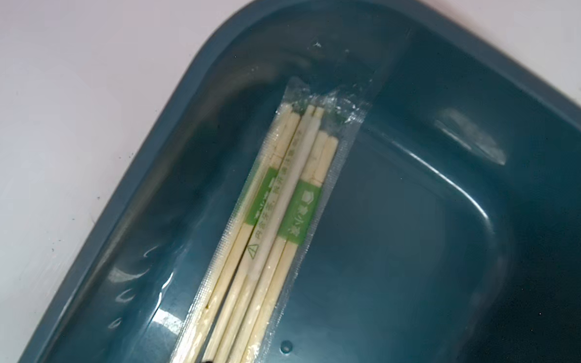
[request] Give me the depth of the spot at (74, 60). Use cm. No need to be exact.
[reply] 15
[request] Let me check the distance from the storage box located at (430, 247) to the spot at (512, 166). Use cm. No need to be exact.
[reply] 5
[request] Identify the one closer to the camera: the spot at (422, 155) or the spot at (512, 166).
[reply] spot at (512, 166)
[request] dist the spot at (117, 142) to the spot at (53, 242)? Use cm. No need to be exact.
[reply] 6
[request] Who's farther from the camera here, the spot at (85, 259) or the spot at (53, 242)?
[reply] spot at (53, 242)
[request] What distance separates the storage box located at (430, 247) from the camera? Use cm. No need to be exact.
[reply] 16
